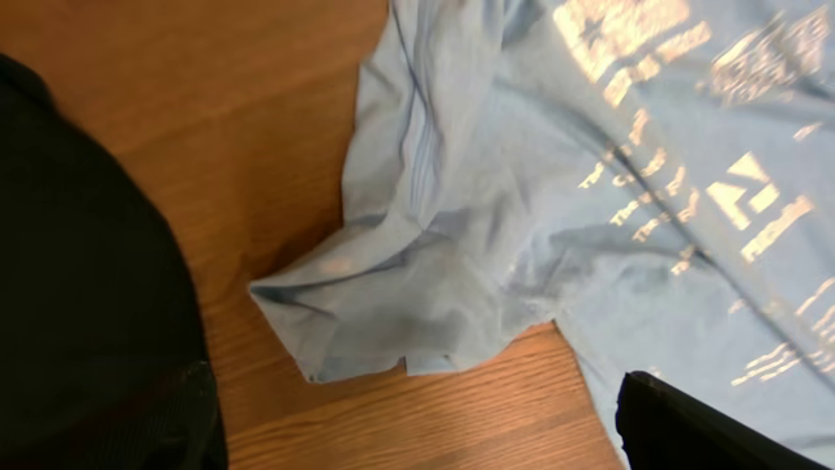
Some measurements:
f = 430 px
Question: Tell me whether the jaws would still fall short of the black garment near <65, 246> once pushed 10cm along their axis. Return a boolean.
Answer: True

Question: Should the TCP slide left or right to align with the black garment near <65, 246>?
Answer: left

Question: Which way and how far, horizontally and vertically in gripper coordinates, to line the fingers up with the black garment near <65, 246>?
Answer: Left by 22.7cm and down by 5.2cm

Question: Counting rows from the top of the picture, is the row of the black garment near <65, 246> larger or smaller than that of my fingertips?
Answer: Smaller

